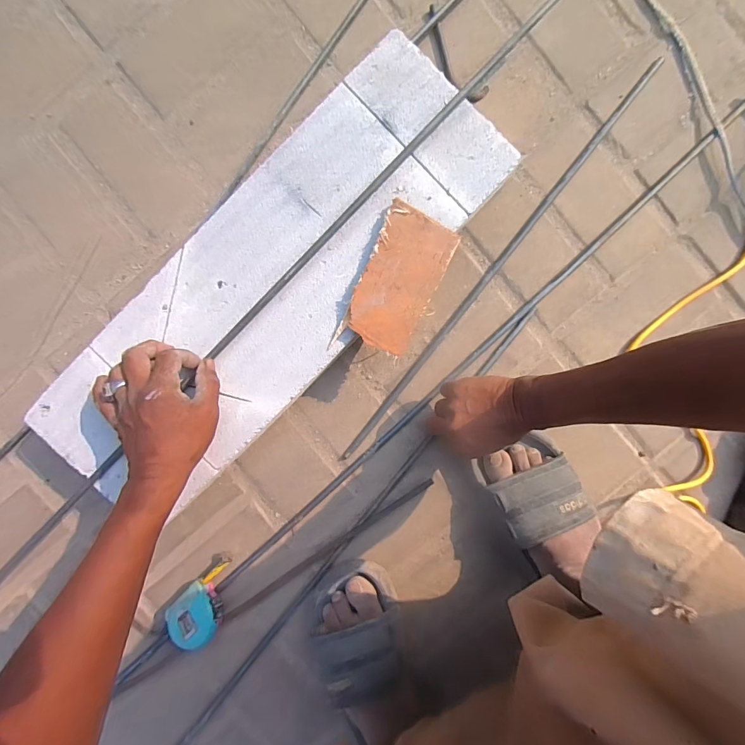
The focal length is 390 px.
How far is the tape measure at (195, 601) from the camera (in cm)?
49.8
